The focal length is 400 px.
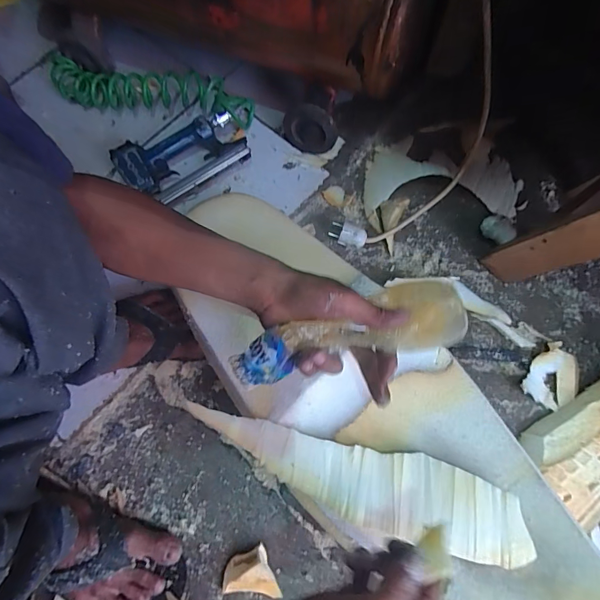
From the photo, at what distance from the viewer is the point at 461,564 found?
0.402 meters

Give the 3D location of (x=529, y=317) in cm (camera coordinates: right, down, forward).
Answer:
(36.0, 2.7, 62.6)

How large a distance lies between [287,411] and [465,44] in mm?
684

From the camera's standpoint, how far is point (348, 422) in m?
0.468

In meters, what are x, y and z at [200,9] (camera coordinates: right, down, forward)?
(-0.135, -0.395, 0.543)

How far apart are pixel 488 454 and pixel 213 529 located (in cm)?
36.5

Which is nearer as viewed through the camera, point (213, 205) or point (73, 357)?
point (73, 357)

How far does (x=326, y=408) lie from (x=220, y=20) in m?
0.532

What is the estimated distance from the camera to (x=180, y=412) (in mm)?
586

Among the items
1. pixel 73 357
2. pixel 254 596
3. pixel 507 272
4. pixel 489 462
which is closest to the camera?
pixel 73 357

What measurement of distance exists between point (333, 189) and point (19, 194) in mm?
544

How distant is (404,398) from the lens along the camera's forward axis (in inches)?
18.75

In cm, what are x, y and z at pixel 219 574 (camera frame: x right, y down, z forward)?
(-10.5, 35.8, 52.1)

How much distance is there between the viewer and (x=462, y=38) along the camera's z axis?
2.228 ft

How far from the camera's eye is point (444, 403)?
47.4 cm

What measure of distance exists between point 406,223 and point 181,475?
51.6 cm

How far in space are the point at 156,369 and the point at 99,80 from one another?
20.17 inches

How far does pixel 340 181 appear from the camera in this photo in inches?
27.67

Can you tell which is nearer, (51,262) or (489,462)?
(51,262)

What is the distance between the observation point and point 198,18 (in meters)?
0.556

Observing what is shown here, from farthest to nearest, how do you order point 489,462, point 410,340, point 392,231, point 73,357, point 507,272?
point 392,231
point 507,272
point 489,462
point 410,340
point 73,357

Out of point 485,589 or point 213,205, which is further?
point 213,205

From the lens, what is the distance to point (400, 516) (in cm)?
41.0
